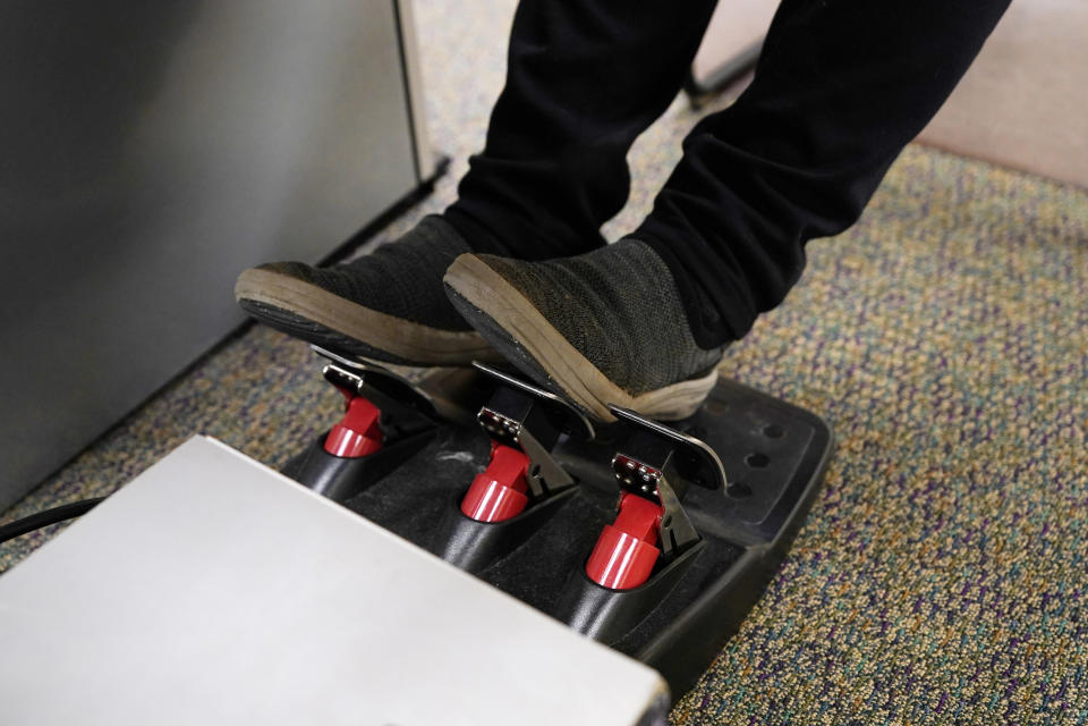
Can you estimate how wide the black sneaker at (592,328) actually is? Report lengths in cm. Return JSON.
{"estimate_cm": 11.5}
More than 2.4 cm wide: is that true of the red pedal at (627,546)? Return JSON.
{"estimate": true}
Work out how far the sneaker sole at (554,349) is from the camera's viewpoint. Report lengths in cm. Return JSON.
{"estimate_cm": 108.0}
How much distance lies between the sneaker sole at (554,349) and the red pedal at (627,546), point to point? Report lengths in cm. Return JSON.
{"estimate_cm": 14.7}
